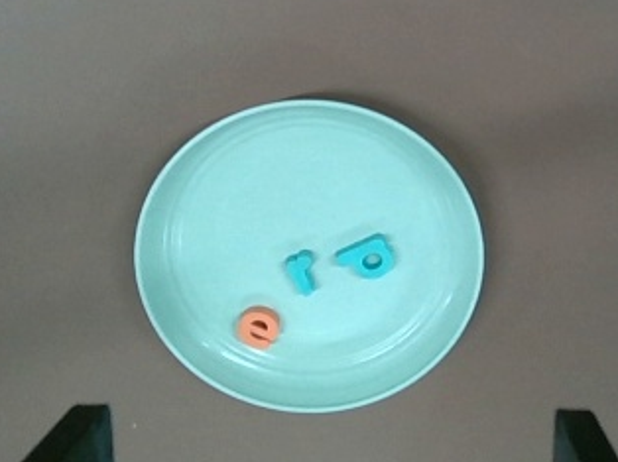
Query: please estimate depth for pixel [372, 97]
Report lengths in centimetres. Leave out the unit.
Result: 42.3
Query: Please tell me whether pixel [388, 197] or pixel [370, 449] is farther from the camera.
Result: pixel [370, 449]
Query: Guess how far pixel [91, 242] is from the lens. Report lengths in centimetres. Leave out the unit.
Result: 47.0
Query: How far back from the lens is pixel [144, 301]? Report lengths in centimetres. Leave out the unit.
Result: 45.6
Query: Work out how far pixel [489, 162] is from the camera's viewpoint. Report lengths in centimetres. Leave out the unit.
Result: 43.5
